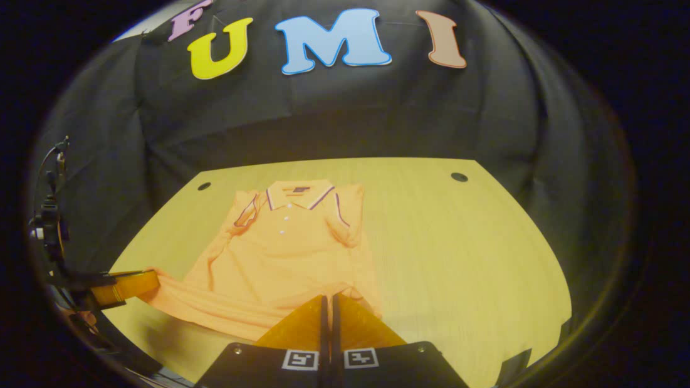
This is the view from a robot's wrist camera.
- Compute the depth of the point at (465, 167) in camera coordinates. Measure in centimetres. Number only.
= 58.8
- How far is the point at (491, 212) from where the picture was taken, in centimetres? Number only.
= 38.9
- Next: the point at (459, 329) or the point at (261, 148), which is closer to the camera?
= point at (459, 329)
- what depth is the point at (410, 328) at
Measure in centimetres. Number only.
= 20.0
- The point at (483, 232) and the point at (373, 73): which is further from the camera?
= point at (373, 73)
